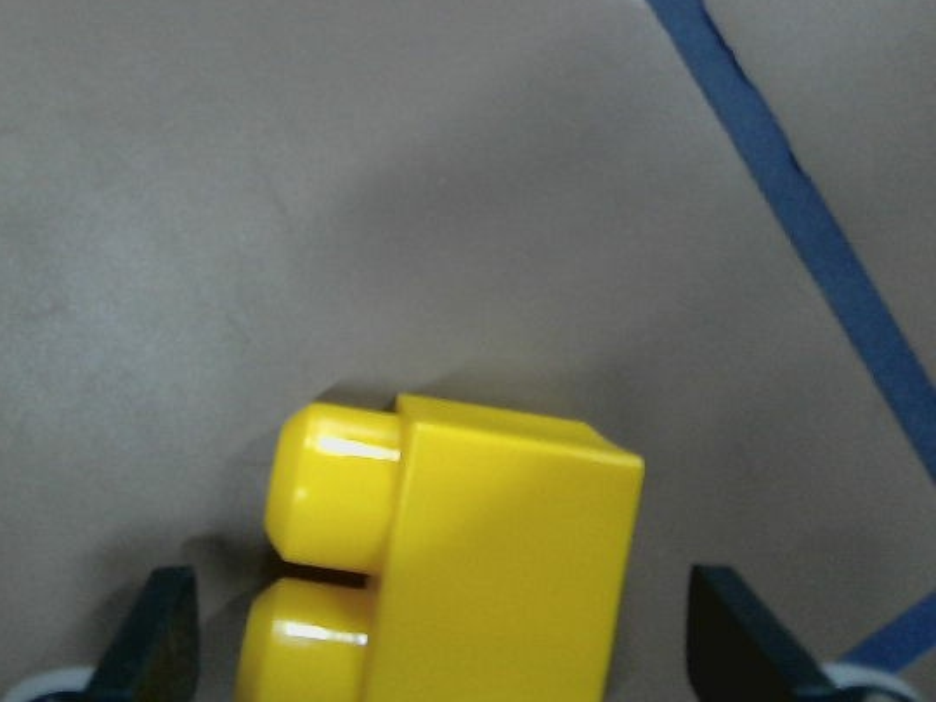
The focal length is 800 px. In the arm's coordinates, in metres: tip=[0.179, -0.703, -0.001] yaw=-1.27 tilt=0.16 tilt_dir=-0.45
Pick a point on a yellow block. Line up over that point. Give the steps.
Yellow block: at (487, 519)
Spot straight below the gripper: (448, 577)
Gap right in the picture ~ 0.000 m
Gap up in the picture ~ 0.022 m
Picture right, in the arm's axes = (cos(yaw), sin(yaw)) = (cos(-1.27), sin(-1.27)) = (0.296, -0.955)
Picture up, in the arm's axes = (-sin(yaw), cos(yaw)) = (0.955, 0.296)
Move = gap right * picture right + gap up * picture up = 0.000 * (0.296, -0.955) + 0.022 * (0.955, 0.296) = (0.021, 0.007) m
Goal = tip + move = (0.179, -0.703) + (0.021, 0.007) = (0.200, -0.696) m
Length of the move = sqrt(0.021**2 + 0.007**2) = 0.022 m
Lined up to begin with (within 0.02 m)? 0.022 >= 0.02, so no
